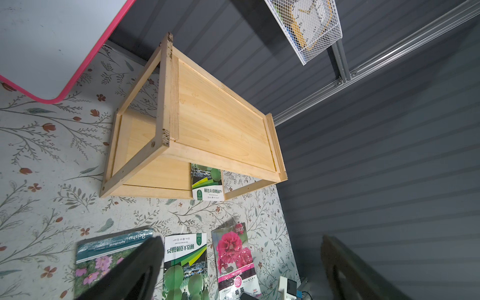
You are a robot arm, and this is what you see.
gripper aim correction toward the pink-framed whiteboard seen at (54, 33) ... Left: 0.247 m and up: 0.116 m.
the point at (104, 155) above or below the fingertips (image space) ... Above.
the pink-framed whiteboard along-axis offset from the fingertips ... 0.203 m.
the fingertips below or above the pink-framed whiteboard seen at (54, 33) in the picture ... Below.
